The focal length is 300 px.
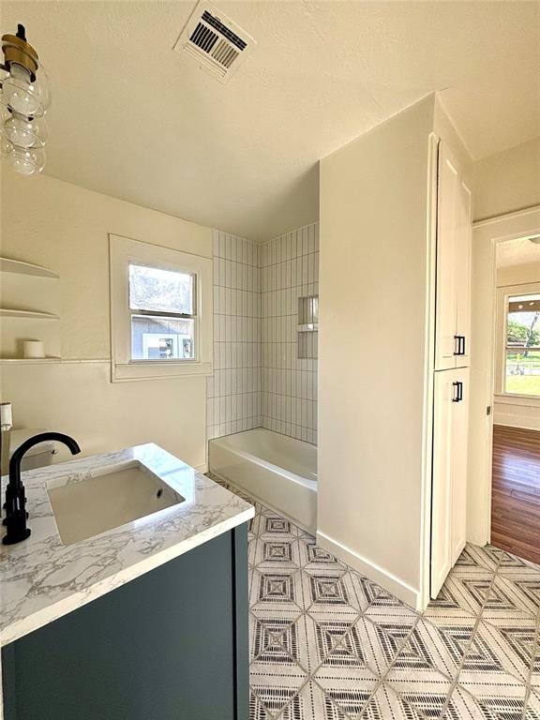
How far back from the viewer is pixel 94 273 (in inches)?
90.8

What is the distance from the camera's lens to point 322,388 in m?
1.89

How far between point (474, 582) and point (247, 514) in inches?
66.0

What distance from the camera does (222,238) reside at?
3125 millimetres

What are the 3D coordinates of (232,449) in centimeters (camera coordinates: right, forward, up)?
(-36, 285, -86)

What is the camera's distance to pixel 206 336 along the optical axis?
9.84ft

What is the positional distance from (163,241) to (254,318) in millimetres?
1257

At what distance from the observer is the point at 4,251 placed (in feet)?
6.39

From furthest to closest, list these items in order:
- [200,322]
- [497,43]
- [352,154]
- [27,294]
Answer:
1. [200,322]
2. [27,294]
3. [352,154]
4. [497,43]

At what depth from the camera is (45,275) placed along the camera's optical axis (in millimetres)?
2031

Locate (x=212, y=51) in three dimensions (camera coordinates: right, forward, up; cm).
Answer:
(-23, 118, 124)

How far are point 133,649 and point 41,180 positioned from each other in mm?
2674

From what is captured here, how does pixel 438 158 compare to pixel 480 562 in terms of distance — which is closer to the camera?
pixel 438 158

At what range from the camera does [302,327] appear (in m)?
3.03

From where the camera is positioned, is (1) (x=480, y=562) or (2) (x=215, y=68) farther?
(1) (x=480, y=562)

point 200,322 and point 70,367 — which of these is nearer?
point 70,367

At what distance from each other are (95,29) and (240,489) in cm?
296

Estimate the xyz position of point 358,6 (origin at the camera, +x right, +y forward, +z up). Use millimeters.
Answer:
(305, 1017, 1218)

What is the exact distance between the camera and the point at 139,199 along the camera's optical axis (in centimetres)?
241

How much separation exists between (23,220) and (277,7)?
197cm

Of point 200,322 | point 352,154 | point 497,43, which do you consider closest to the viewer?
point 497,43

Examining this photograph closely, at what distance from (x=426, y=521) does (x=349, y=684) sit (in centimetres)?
73

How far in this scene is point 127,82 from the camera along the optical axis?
1328mm
